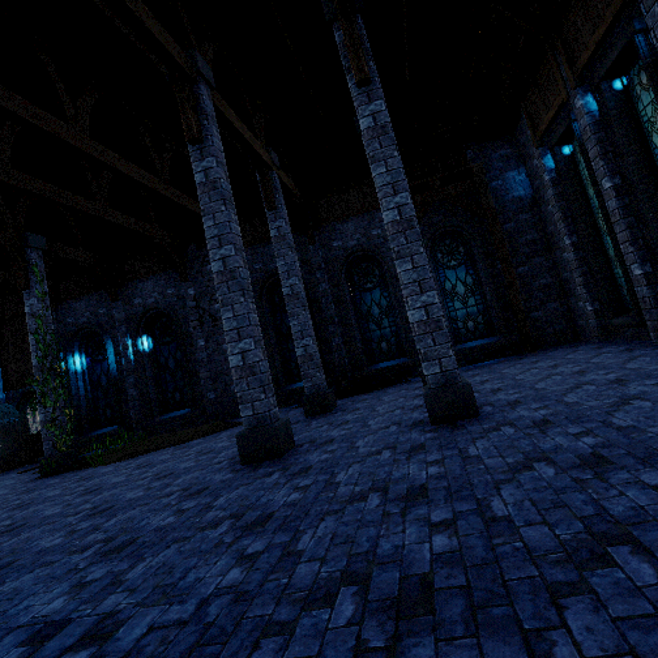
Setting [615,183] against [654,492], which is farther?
[615,183]

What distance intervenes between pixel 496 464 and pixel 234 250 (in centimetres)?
514

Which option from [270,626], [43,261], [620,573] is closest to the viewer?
[620,573]

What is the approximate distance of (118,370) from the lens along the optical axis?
16.3 meters

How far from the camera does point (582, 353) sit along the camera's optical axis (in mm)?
9944

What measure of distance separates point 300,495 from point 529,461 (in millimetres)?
2310

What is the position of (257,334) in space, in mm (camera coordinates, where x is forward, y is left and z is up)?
(7174, 1205, -73)

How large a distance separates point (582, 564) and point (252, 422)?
5.33 metres

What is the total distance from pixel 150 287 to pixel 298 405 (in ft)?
24.2

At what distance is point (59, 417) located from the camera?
12529mm

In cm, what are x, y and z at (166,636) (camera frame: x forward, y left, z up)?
(267, 96, -181)

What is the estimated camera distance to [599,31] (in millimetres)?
7242

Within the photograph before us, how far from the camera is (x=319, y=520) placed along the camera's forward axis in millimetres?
3782

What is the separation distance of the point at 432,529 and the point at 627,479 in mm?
1439

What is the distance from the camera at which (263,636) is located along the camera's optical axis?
237cm

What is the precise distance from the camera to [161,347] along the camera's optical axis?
53.7 feet

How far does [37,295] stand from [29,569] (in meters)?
10.5

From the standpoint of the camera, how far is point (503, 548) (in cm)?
259

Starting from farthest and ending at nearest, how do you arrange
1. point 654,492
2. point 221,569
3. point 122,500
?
point 122,500 > point 221,569 > point 654,492

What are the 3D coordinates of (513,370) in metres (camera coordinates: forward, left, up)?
(10.00, -4.43, -0.95)

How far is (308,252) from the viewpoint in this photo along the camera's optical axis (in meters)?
14.8
